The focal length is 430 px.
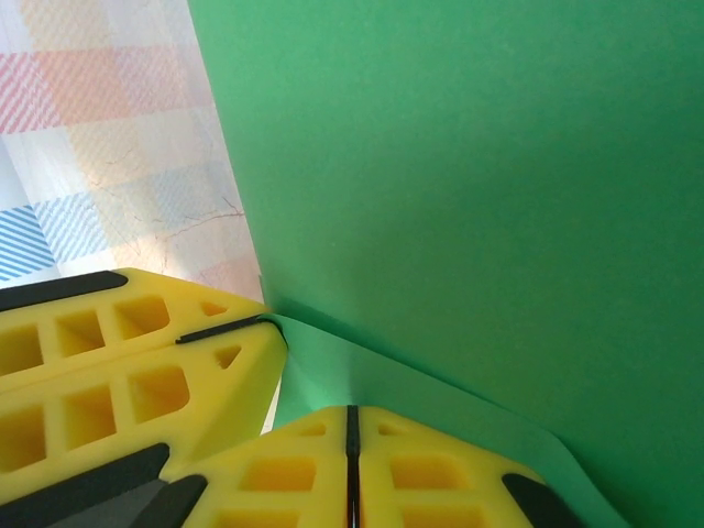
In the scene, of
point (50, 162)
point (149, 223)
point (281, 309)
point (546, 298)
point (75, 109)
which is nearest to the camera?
point (546, 298)

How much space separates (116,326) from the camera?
0.090m

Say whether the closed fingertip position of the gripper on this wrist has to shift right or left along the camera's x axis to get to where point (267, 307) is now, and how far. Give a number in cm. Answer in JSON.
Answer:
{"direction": "left", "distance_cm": 2.1}

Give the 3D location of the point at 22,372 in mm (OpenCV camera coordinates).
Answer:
(-60, 20, 80)

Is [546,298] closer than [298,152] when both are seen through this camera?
Yes

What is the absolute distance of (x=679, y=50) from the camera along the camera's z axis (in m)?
0.035

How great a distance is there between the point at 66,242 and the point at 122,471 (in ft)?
1.255

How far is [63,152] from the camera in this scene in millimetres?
247

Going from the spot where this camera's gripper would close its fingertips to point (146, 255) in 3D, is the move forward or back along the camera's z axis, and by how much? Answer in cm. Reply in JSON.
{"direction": "forward", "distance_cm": 9.5}

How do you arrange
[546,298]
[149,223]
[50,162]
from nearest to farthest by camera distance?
[546,298] → [149,223] → [50,162]

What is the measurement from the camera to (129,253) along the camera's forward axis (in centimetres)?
21.0

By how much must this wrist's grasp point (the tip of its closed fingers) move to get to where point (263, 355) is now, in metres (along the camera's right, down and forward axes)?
(-0.020, -0.015, 0.001)

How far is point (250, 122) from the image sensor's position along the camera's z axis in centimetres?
8.6

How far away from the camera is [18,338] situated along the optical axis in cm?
8.5

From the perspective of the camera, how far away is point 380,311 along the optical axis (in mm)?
76

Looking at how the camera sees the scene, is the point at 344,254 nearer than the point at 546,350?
No

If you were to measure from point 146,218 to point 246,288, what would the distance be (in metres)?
0.075

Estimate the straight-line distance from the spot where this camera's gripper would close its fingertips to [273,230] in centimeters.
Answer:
4.6

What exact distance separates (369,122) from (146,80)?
0.087m

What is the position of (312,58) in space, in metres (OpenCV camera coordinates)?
(-0.005, -0.032, 0.066)

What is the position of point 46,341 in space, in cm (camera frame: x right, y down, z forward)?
(-5.9, 1.5, 8.5)

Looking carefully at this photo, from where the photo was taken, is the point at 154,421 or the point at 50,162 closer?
the point at 154,421

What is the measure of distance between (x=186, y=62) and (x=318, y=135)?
0.158 feet

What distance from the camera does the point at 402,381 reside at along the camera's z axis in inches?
3.01

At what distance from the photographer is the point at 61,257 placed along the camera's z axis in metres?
0.478

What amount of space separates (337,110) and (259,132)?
0.024m

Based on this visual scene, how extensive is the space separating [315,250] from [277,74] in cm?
3.2
